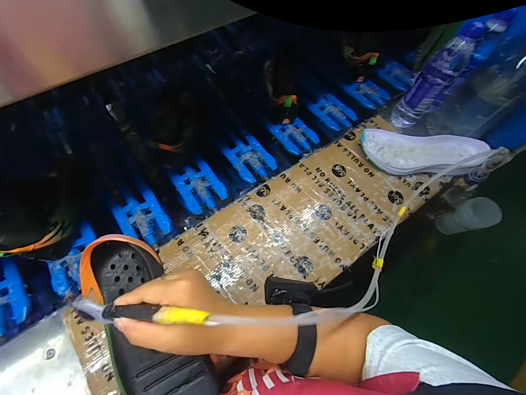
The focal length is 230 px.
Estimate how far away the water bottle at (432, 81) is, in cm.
49.9
